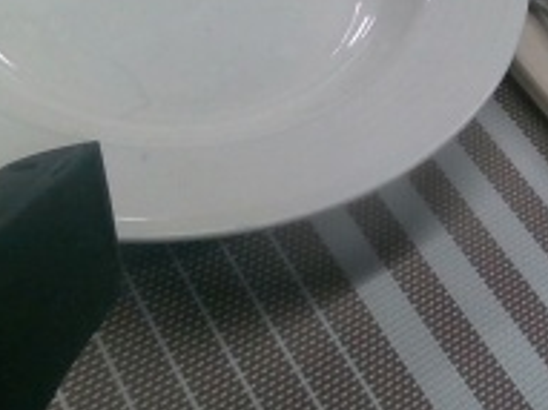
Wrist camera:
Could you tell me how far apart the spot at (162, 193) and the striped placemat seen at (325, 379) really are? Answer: about 6.2 centimeters
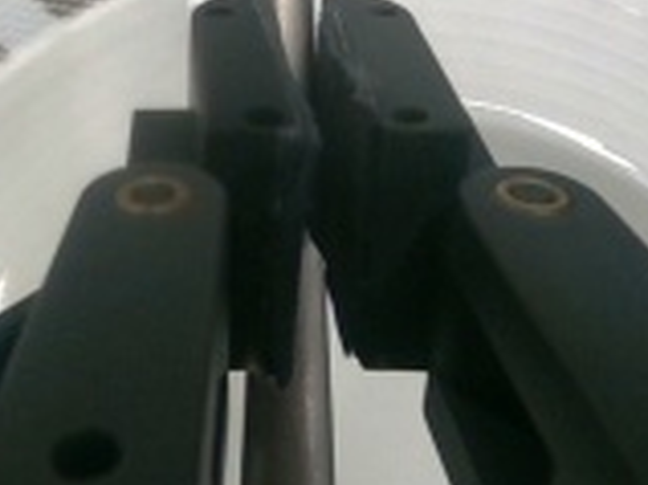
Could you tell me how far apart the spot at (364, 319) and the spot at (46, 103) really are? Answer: about 7.0 centimeters
